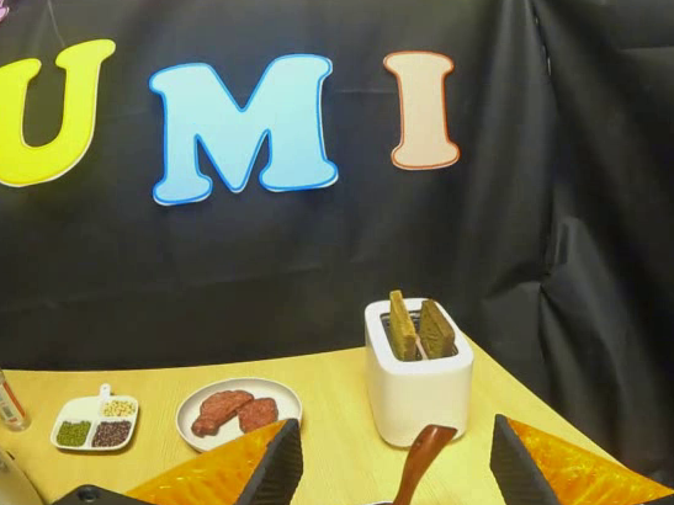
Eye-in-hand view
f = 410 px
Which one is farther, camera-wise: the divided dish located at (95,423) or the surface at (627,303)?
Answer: The surface at (627,303).
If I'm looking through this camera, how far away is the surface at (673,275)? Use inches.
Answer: Roughly 22.6 inches.
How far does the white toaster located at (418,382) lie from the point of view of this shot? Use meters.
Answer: Roughly 0.435 meters.
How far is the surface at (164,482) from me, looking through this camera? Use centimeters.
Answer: Roughly 8.8 centimeters.
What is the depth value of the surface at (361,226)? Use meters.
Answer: Roughly 0.812 meters.
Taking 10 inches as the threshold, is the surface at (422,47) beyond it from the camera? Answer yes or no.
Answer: Yes.
